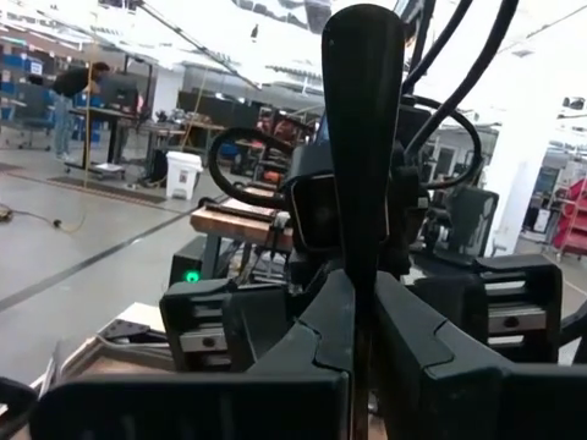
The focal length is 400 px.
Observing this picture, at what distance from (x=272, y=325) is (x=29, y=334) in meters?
2.45

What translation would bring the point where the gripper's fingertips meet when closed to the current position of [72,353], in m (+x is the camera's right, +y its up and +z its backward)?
(-0.324, -0.167, -0.461)

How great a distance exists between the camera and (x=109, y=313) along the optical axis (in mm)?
2494

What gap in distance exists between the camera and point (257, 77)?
531.9 cm

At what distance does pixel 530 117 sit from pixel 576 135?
942 mm

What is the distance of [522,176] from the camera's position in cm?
457.7

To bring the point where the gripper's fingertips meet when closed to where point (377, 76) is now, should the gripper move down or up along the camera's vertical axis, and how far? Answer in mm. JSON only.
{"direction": "up", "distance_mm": 49}

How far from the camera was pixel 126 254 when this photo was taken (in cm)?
342.3

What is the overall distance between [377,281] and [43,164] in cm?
647.8

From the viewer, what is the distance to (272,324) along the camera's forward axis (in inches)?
6.90

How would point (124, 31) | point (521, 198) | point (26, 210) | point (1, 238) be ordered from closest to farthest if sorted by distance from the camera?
point (1, 238) → point (26, 210) → point (521, 198) → point (124, 31)

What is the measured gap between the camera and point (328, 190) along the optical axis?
0.19 meters

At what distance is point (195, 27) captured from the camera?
17.327ft

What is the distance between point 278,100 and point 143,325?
502.7 cm

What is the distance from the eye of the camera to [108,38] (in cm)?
536.7

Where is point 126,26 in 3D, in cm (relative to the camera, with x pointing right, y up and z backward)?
(-215.8, 252.2, -530.8)

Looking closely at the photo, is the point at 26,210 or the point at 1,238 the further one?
the point at 26,210

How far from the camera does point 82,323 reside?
7.631 feet

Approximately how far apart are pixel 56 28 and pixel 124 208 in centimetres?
260.4

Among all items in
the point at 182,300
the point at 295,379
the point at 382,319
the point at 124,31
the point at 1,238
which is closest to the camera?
the point at 295,379

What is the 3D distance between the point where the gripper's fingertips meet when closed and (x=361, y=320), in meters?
0.02

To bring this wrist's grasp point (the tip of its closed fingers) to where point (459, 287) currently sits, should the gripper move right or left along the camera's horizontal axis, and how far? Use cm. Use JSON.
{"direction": "right", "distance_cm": 5.3}

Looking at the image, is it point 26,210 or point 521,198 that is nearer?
point 26,210

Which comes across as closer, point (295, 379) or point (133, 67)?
point (295, 379)

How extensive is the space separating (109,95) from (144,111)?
0.45 meters

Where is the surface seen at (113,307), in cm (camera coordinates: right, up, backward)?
(-112.9, -55.2, -256.9)

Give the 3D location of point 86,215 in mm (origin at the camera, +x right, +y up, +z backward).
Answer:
(-2115, 43, -4212)
